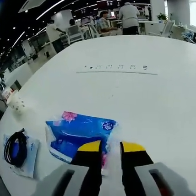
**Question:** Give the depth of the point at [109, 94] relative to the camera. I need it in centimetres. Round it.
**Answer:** 24 centimetres, roughly.

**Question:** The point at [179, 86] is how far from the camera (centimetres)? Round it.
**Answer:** Looks like 19 centimetres.

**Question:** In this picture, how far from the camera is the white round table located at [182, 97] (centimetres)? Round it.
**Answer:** I'd say 17 centimetres.

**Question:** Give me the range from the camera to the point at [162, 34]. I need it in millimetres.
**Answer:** 1186 millimetres, roughly.

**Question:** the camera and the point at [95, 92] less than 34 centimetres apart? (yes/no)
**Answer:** yes

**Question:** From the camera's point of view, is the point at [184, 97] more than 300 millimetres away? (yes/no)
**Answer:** no

